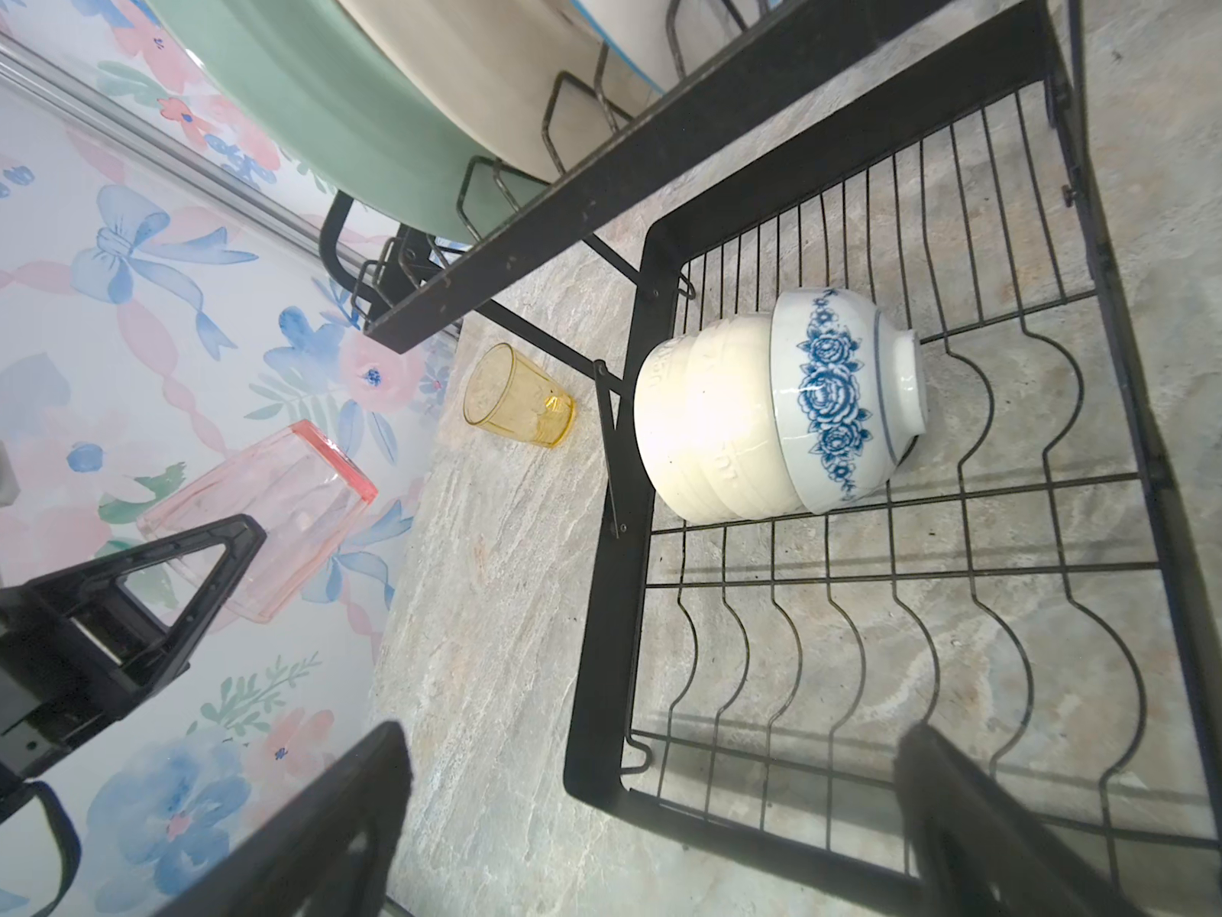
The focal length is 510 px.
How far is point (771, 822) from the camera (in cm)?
28.8
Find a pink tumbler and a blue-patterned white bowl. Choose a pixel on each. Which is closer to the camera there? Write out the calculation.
Pink tumbler: pixel (292, 479), depth: about 29.1 cm
Blue-patterned white bowl: pixel (848, 387), depth: about 22.9 cm
Comparison: 22.9 < 29.1
Answer: blue-patterned white bowl
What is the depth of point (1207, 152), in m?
0.257
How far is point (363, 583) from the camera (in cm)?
73.8
